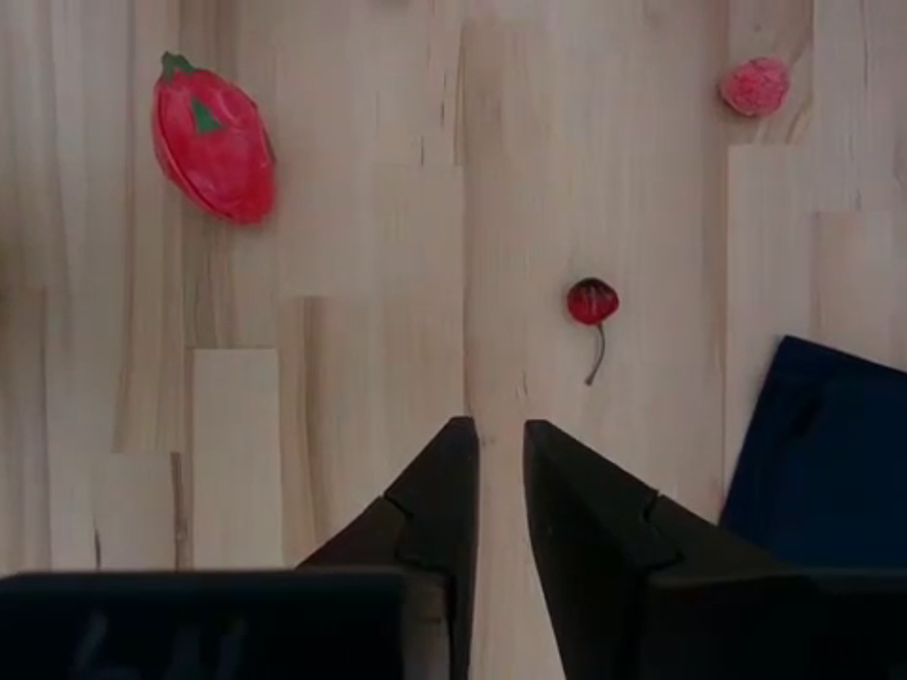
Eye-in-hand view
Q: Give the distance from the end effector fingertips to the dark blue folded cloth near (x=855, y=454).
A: The dark blue folded cloth lies roughly 29.0 cm from the fingertips.
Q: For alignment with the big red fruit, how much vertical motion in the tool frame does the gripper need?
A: To bring the jaws onto the big red fruit vertically in the wrist view, the gripper should travel 4.9 cm up.
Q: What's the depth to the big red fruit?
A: The estimated depth of the big red fruit from the camera is 25.7 cm.
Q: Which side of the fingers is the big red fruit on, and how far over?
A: Measured sideways from the fingers, the position of the big red fruit is 10.7 cm left.
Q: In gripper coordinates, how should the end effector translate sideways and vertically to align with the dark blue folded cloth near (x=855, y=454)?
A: The alignment correction needed for the dark blue folded cloth near (x=855, y=454) in the tool frame is 20.2 cm right and 10.5 cm down.
